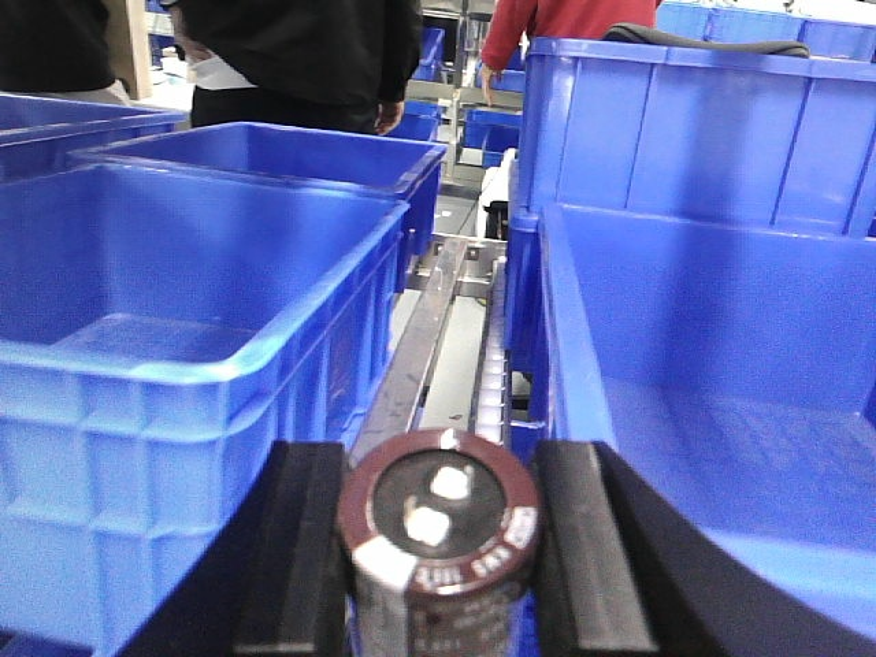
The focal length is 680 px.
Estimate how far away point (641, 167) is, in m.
0.607
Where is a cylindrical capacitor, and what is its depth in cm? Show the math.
Pixel: (440, 513)
Opposite edges: (345, 543), (535, 543)
Size in the image = 535 - 345 = 190 px
Physical size ≈ 2.4 cm
Distance = focal length · physical size / size in the image = 680 · 2.4 / 190 = 8.6 cm
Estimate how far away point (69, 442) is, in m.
0.273
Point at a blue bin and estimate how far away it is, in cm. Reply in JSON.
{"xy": [193, 318], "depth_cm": 69.7}
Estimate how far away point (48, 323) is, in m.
0.606
